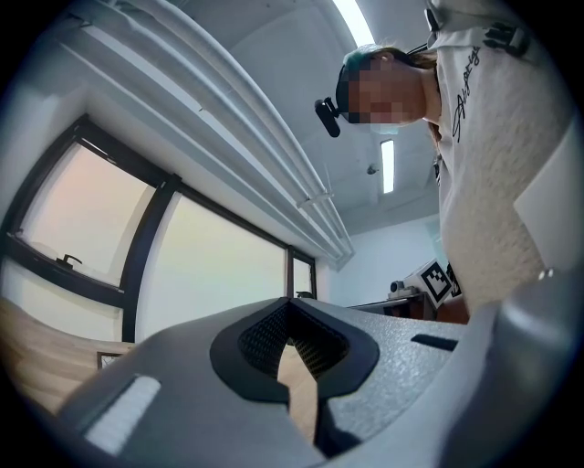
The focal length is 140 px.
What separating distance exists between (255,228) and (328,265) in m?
1.72

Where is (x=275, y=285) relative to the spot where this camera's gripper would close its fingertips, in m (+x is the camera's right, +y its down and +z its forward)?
(-0.193, 0.643, 1.549)

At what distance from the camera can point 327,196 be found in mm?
1366

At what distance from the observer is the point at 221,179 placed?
0.93 m

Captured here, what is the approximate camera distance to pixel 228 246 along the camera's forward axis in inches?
49.15

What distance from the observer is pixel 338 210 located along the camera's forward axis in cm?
374.8

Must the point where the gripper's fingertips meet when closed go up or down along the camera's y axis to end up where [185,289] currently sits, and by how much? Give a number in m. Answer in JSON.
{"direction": "down", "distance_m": 0.374}

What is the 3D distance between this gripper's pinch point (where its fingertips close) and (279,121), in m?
0.99

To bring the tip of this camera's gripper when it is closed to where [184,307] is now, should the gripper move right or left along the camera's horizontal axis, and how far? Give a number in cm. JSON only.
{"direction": "left", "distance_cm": 75.2}

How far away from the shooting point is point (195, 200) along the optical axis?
1035 mm

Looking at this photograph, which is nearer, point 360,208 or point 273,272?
point 273,272

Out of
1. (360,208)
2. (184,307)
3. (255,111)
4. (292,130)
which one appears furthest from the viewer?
(360,208)

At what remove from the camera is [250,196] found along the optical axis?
3.856 ft

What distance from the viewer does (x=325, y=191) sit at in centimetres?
136.6

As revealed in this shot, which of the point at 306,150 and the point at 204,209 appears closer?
the point at 204,209

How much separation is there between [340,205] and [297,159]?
2.86m

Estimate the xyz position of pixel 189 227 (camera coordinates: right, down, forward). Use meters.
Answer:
(-0.799, -0.023, 0.961)

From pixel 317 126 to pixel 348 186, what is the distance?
154.9cm

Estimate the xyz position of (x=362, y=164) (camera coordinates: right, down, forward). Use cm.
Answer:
(144.9, -131.5, 241.9)

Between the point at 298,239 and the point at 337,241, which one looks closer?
the point at 298,239

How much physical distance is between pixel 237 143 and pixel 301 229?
135.2cm

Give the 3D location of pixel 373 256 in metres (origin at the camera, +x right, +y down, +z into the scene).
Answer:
(1.963, 0.616, 2.927)

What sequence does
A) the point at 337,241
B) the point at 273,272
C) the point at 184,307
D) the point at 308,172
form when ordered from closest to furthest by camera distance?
the point at 184,307 < the point at 308,172 < the point at 273,272 < the point at 337,241

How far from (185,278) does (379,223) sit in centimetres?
383.8

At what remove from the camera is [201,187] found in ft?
3.25

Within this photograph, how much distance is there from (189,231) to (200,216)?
0.17 meters

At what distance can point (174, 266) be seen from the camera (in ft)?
2.61
